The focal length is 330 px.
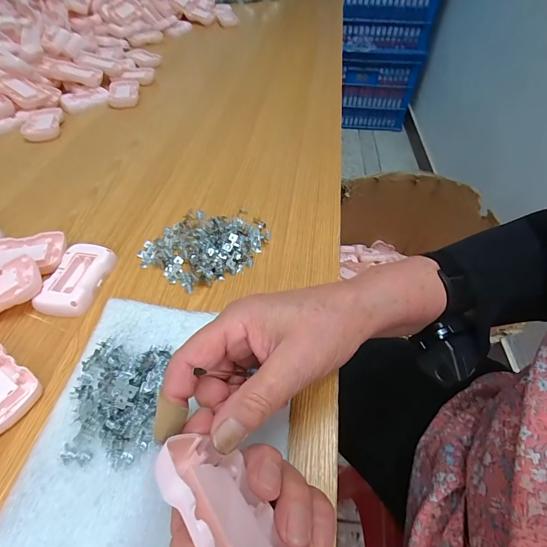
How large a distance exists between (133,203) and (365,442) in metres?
0.45

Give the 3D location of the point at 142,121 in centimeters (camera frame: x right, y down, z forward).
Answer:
(-23.3, -27.2, 59.8)

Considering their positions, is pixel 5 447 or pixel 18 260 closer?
pixel 5 447

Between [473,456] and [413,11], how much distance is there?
1867 millimetres

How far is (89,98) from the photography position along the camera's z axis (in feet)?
2.08

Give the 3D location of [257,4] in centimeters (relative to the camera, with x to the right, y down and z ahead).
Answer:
(-5.2, -90.2, 112.1)

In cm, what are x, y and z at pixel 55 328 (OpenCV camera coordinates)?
(-21.2, 5.4, 32.5)

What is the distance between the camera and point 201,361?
19.1cm

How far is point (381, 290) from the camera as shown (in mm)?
227

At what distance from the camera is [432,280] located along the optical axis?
247mm

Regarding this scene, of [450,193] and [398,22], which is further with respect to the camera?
[398,22]

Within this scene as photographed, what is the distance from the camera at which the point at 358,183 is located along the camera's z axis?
1022mm

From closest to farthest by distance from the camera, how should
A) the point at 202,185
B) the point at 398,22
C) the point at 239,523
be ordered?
the point at 239,523 < the point at 202,185 < the point at 398,22

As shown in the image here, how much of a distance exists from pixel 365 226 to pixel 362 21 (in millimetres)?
1025

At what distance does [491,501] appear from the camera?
0.794 feet

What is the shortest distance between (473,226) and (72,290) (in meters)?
1.25

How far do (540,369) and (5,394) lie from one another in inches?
15.93

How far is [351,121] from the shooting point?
1919 millimetres

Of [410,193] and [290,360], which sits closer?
[290,360]

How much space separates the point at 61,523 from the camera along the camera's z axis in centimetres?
22.0

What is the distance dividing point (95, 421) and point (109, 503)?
5.7 centimetres

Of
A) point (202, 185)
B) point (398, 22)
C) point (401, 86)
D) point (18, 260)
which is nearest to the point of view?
point (18, 260)

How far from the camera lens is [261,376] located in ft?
0.61
